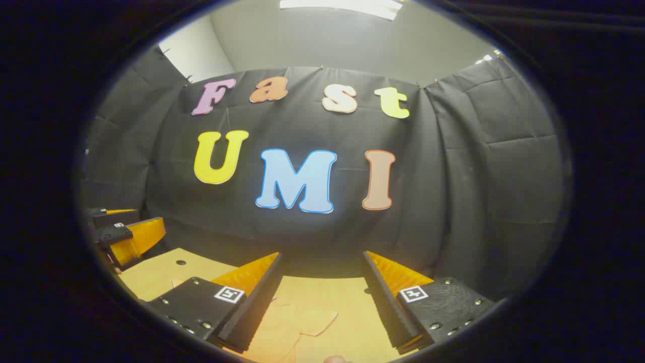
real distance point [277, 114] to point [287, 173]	38.0 centimetres.
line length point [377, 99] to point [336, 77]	32.2 centimetres.
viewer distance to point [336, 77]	81.7 centimetres.
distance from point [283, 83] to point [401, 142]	80.6 centimetres.
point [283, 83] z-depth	79.1 centimetres.
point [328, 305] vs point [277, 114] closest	Point [328, 305].
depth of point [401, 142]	72.6 centimetres.
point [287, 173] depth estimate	70.2 centimetres.
